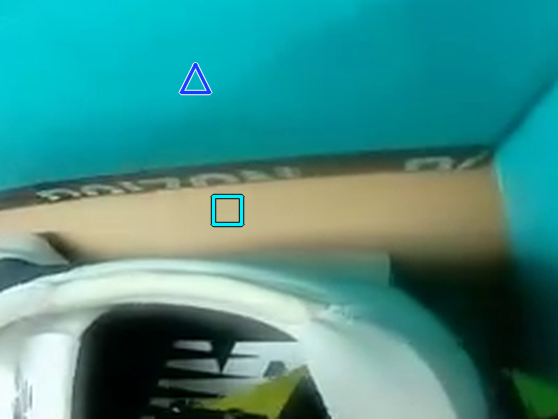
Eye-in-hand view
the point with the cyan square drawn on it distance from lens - 180 millimeters.
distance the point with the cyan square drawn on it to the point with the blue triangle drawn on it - 84 millimeters.
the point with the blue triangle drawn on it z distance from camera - 102 millimeters.
